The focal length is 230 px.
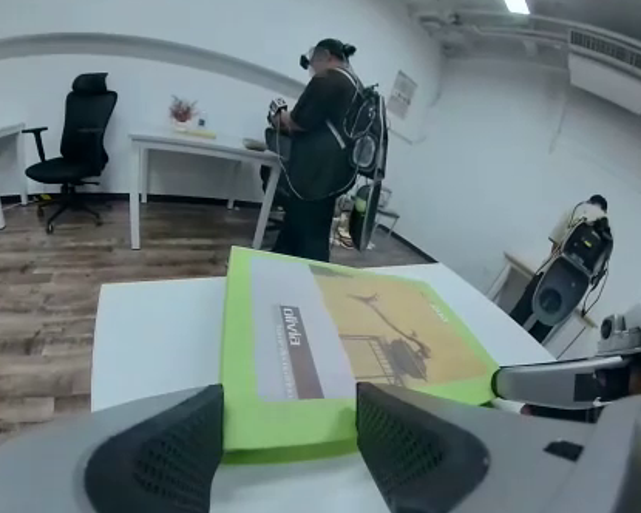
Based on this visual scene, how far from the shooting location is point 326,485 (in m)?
0.092

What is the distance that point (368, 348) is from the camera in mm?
130

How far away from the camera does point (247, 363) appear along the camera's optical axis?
9.8 centimetres

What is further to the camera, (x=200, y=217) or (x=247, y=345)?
(x=200, y=217)

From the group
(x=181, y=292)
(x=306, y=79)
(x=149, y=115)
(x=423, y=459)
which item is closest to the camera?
(x=423, y=459)

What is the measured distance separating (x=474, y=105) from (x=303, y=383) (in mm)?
3952

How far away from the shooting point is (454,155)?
2969 mm

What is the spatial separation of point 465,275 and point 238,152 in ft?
9.960

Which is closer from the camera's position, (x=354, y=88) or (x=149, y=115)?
(x=354, y=88)

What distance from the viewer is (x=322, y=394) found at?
100mm

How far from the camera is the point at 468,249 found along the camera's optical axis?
9.475 ft

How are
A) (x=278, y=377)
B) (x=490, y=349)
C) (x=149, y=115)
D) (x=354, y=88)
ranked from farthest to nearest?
(x=149, y=115), (x=354, y=88), (x=490, y=349), (x=278, y=377)

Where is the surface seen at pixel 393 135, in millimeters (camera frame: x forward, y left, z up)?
(3128, -1057, 1721)

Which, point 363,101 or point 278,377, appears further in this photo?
point 363,101

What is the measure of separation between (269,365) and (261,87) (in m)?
2.629

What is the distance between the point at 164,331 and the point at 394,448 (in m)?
0.153

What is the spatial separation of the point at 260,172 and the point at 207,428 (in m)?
2.498

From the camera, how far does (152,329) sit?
0.131 m

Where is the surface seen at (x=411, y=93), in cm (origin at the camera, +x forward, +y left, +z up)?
(286.8, -131.5, 226.4)

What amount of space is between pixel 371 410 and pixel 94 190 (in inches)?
105.35

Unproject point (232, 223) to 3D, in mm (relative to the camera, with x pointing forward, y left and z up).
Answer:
(2136, 843, 331)

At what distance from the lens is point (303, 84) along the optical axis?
213.7 centimetres

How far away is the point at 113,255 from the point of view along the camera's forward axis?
3.747ft
